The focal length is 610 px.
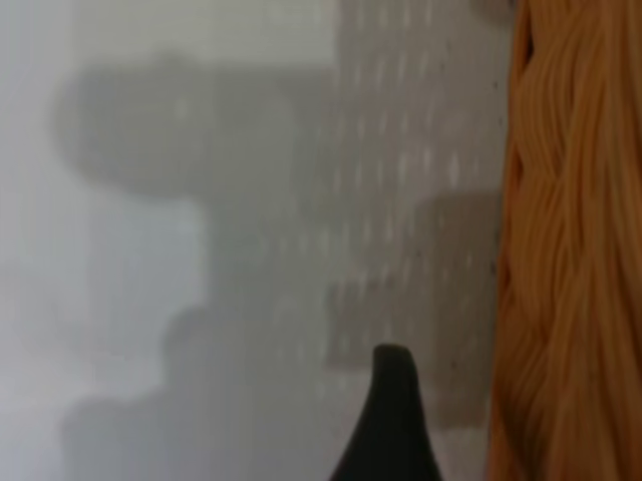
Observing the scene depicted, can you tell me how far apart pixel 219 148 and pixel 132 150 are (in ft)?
0.062

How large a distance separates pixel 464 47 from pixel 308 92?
0.040 metres

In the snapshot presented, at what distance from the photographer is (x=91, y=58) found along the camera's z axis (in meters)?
0.134

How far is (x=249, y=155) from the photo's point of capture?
0.142 m

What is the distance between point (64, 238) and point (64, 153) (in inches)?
0.73

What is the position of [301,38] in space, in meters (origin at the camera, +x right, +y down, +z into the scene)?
(-0.006, -0.048, 0.142)

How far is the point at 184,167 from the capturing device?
13.9 centimetres

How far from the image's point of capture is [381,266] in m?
0.152

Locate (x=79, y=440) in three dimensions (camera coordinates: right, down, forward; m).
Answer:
(-0.056, 0.044, 0.140)

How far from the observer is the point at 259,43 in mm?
140

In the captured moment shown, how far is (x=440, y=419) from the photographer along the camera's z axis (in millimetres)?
158

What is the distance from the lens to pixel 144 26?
0.135m

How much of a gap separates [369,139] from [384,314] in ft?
0.142

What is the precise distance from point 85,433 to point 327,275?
66 millimetres

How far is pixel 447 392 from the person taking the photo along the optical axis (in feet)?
0.516

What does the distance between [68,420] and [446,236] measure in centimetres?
9.8

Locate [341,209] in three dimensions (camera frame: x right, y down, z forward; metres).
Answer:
(0.003, -0.009, 0.148)

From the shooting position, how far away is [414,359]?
15.5cm
